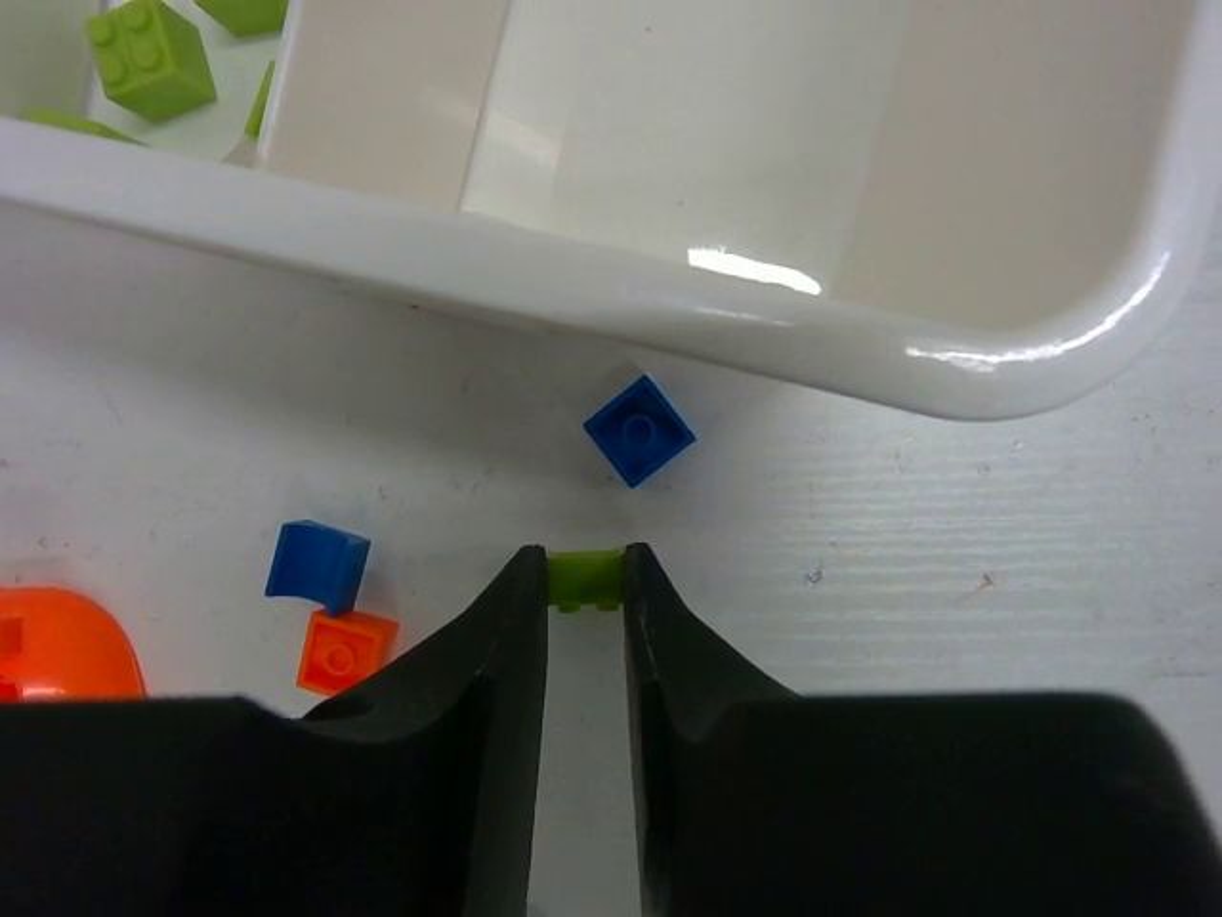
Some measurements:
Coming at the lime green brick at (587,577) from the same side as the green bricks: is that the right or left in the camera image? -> left
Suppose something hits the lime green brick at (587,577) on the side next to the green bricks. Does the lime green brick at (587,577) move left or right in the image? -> right
